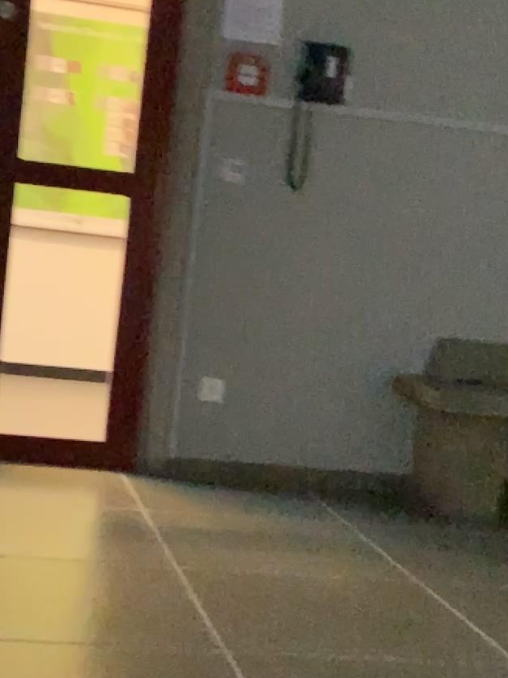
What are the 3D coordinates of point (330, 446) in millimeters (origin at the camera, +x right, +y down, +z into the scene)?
(289, 408, 4912)

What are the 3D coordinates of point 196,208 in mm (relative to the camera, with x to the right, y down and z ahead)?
(-212, -476, 4736)

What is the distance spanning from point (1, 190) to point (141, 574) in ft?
6.02

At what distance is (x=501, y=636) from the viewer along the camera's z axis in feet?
10.4

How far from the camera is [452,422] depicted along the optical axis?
461 cm

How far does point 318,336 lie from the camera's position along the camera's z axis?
488 centimetres

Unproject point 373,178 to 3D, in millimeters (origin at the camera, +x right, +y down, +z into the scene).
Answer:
(445, -601, 4863)

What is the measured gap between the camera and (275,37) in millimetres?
4744

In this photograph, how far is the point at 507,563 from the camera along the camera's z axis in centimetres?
399

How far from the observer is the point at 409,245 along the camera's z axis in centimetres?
491

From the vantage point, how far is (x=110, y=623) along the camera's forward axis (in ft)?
9.45

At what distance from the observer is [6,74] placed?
4580 millimetres

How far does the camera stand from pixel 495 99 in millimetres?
4931
